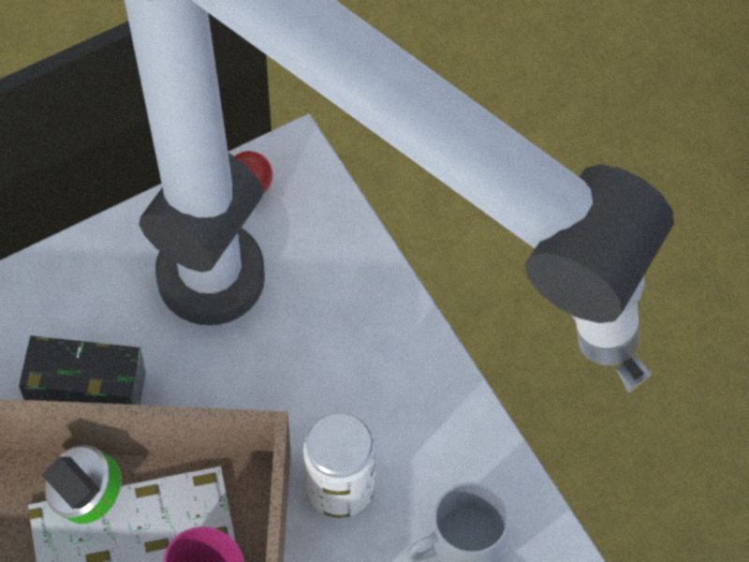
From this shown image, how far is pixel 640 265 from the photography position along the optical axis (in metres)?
1.786

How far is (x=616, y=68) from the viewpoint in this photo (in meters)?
3.644

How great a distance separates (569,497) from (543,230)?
152.3 cm

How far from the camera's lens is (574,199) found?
70.17 inches

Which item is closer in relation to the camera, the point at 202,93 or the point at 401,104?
the point at 401,104

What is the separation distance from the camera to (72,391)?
2.247m

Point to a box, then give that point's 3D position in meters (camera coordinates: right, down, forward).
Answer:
[81, 372], at (-0.339, 0.106, 2.258)

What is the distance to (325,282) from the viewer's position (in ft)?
7.856

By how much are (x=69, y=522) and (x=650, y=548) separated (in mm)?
1273

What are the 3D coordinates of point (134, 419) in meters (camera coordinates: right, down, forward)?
(-0.270, 0.155, 2.188)

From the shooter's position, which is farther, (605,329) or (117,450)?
(117,450)

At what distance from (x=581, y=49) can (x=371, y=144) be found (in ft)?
1.476

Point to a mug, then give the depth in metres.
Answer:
(465,526), 2.244 metres

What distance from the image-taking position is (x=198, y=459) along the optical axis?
2.280 meters

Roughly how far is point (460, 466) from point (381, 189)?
1.295 m

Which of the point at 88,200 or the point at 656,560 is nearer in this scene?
the point at 88,200

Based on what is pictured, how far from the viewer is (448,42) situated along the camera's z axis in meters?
3.668

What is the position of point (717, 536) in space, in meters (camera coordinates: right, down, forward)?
(0.566, 0.421, 3.214)

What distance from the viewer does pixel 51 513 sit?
2.233m
